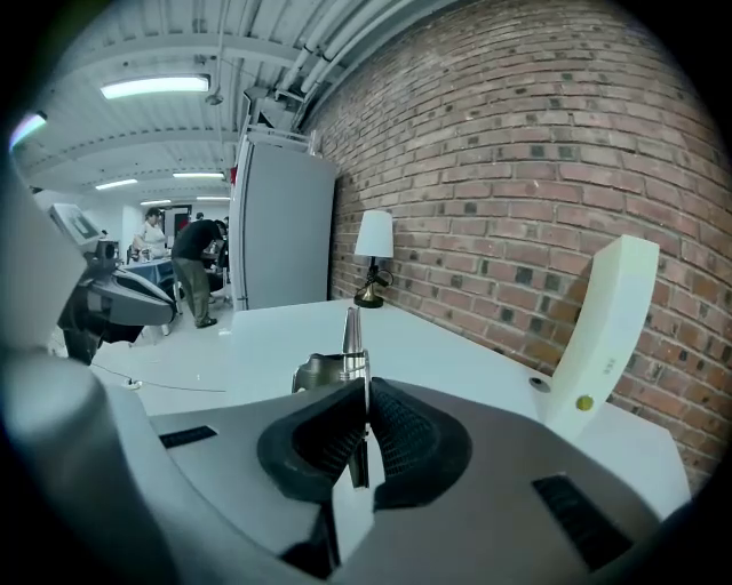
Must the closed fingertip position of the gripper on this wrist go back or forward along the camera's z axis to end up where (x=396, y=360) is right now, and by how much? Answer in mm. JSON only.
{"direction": "forward", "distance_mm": 298}

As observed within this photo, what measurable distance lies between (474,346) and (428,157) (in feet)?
2.280

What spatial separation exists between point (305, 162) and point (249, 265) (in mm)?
654

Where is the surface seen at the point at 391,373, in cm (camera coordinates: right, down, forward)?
(5.3, 18.2, 36.2)

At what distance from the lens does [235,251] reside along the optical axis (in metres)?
0.769

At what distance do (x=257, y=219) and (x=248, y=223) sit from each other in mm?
50

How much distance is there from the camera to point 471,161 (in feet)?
1.408

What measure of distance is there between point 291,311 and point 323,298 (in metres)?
0.524

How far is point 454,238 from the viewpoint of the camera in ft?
1.706

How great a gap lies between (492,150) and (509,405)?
677 millimetres

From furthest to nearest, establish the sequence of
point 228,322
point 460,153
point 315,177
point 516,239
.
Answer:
point 228,322 → point 315,177 → point 460,153 → point 516,239

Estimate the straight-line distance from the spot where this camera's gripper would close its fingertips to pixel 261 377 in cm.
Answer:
33.3

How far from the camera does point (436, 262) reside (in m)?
0.582

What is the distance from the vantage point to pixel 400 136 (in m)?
0.628

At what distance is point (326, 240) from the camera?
41.34 inches

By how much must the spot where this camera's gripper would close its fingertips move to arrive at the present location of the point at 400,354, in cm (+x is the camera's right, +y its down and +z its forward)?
(9.2, 11.0, 31.8)

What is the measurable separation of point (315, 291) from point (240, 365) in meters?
0.780

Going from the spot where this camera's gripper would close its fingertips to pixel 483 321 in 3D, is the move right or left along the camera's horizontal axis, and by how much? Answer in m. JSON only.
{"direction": "right", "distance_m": 0.358}

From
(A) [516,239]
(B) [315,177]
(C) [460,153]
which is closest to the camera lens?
(A) [516,239]

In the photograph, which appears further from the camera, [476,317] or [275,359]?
[476,317]

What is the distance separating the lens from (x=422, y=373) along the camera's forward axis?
363mm

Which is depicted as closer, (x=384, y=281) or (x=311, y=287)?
(x=384, y=281)

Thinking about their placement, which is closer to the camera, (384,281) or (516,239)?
(516,239)

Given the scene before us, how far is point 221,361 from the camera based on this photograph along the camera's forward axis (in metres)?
1.179

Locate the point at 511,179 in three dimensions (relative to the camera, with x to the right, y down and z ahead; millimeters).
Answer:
(406, -316, 352)

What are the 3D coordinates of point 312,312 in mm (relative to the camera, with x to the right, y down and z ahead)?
(-210, 81, 640)

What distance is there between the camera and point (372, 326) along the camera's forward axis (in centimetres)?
56.5
